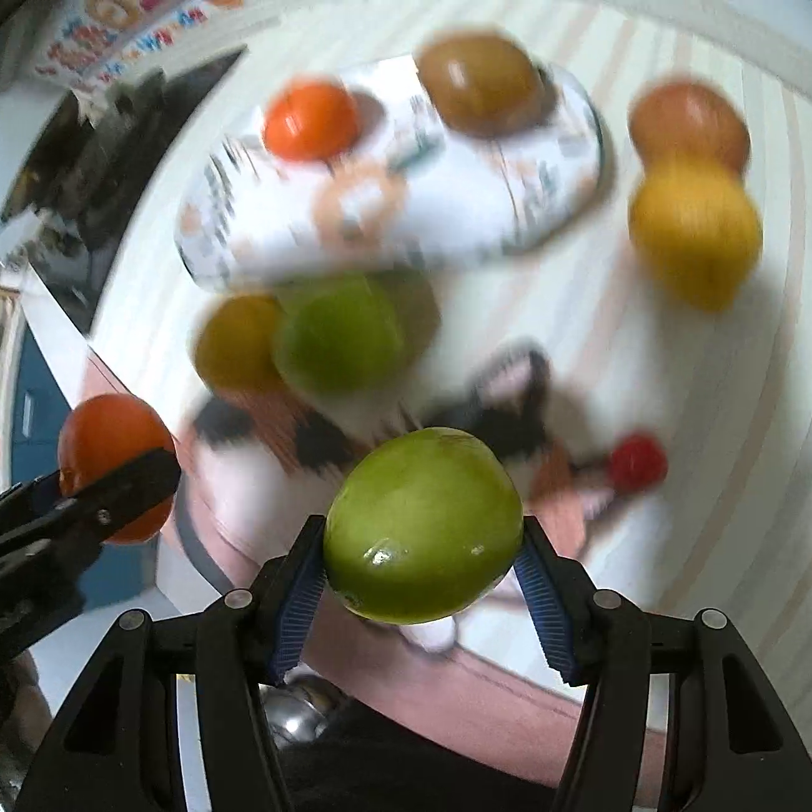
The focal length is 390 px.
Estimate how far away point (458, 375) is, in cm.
17.8
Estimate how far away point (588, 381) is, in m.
0.160
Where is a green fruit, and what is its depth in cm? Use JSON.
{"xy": [425, 519], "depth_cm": 8.9}
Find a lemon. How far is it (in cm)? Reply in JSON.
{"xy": [234, 359], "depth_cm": 16.8}
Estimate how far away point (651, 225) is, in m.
0.113
